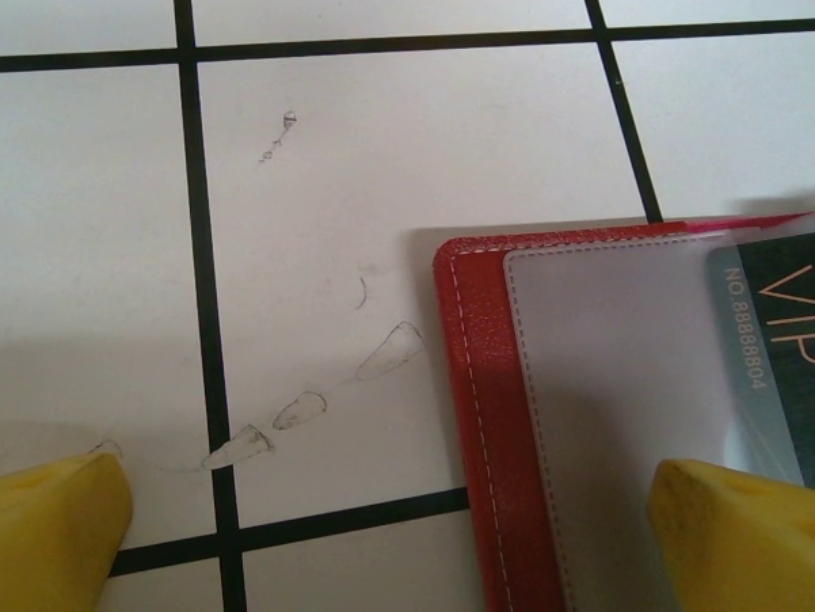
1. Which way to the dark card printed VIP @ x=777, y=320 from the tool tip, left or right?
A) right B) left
A)
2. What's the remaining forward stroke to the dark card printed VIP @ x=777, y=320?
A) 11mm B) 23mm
B)
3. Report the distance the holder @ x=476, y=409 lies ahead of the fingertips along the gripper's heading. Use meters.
0.010m
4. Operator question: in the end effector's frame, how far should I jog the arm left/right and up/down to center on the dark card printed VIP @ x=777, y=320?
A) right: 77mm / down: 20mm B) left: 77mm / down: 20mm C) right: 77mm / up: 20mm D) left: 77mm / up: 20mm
C)
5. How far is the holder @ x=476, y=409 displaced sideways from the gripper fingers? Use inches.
right: 0.7in
